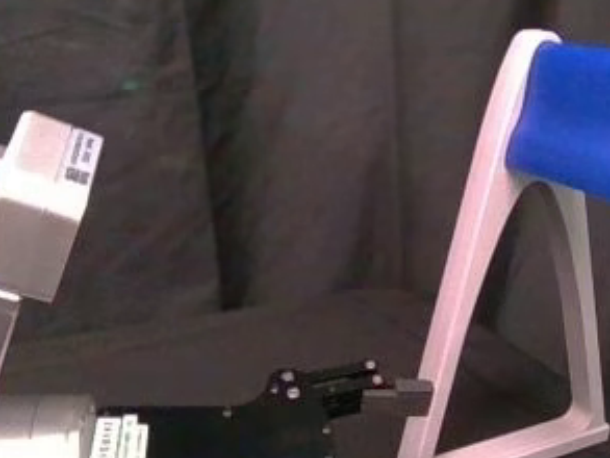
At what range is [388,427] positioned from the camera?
585 mm

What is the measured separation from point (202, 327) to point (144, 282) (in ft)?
0.222

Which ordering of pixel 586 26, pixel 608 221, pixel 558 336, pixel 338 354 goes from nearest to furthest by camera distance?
pixel 338 354
pixel 586 26
pixel 608 221
pixel 558 336

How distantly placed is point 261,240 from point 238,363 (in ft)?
0.526

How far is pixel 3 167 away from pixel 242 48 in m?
0.535

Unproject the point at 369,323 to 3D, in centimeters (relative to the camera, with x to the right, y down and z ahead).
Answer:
(6.1, 8.9, 77.0)

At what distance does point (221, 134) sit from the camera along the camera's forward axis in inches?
30.66

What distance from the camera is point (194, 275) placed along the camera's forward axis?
0.794 meters

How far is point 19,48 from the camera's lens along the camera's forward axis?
0.687 m

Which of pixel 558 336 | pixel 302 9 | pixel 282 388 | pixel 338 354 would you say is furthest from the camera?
pixel 558 336

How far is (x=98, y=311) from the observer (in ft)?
2.555

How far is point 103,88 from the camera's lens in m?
0.715

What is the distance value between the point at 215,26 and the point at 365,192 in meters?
0.210

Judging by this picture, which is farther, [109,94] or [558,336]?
[558,336]

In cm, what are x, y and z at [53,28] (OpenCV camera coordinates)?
(-19.0, -15.2, 69.0)

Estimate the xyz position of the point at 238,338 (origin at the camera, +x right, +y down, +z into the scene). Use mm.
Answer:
(-58, 99, 748)

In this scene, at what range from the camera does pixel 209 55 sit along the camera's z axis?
0.754 m

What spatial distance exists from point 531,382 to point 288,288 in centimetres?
28.8

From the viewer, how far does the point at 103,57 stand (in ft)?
2.322

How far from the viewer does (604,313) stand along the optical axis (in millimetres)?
922

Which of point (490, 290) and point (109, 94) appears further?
point (490, 290)

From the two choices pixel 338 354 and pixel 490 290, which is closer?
pixel 338 354

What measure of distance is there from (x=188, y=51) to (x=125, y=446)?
1.512 ft
